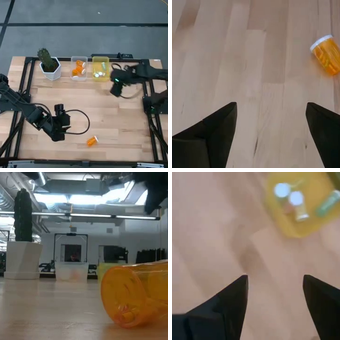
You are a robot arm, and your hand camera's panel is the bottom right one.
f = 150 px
### How far forward must the end effector still travel before its fingertips come level with the yellow bin seen at <317, 206>?
1. 143 millimeters
2. 269 millimeters
2.

### What planar move lines the claw up with the yellow bin seen at <317, 206>, no forward motion?
1. 118 millimeters right, 41 millimeters up
2. 118 millimeters left, 41 millimeters down
3. 118 millimeters left, 41 millimeters up
4. 118 millimeters right, 41 millimeters down
1.

